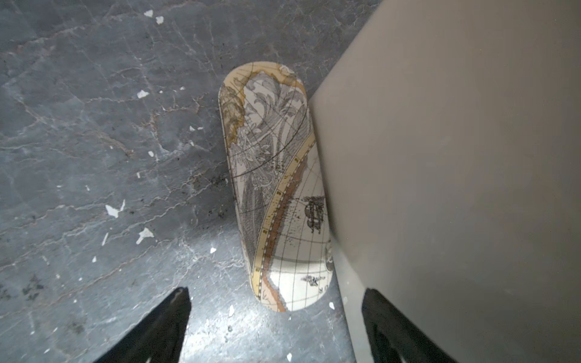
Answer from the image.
Question: For this image, determine the depth of the desk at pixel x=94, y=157. Round it.
Answer: 13 cm

Question: Quick check: width of the map-print case? Round it.
Answer: 6 cm

Question: How much distance lies between the desk and the map-print case at pixel x=276, y=188, point to point? Round it.
Answer: 12 cm

